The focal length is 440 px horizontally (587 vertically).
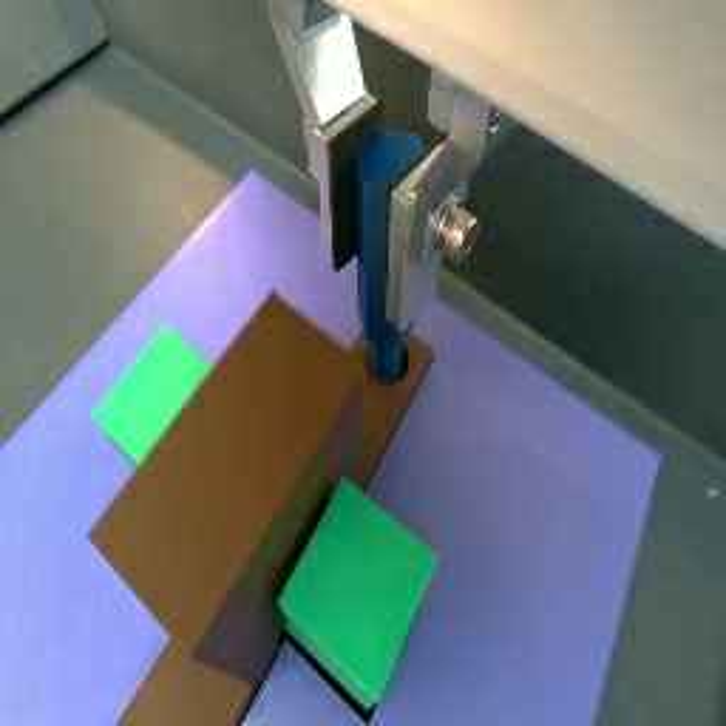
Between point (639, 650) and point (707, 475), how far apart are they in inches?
3.56

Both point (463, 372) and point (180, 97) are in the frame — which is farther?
point (180, 97)

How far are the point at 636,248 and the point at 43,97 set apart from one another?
433 mm

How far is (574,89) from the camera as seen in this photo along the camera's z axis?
65 millimetres

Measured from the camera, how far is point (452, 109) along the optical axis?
10.6cm

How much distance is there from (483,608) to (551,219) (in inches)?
6.47

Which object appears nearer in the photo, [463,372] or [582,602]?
[582,602]

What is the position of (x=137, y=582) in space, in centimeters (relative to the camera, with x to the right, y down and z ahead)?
(-4.3, 3.3, 8.7)

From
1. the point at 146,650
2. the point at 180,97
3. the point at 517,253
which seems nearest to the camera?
the point at 146,650

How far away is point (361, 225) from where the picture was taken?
0.14 meters

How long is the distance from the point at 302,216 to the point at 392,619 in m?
0.17

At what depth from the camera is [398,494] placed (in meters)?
0.18

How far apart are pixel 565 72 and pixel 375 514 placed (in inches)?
3.43

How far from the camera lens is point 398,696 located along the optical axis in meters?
0.15

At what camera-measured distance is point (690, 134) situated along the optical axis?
5.7 centimetres

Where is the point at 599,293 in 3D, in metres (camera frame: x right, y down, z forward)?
(0.137, -0.029, 0.246)

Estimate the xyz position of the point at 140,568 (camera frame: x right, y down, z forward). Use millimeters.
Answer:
(-43, 31, 88)

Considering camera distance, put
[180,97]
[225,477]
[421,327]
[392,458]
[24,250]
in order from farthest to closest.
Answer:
[180,97] → [24,250] → [421,327] → [392,458] → [225,477]

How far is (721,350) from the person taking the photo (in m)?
0.22

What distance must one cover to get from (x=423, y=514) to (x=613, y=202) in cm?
15.8

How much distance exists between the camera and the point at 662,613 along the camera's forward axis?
0.21 metres

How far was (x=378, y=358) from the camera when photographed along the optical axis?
179 mm

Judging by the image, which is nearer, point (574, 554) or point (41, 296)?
point (574, 554)
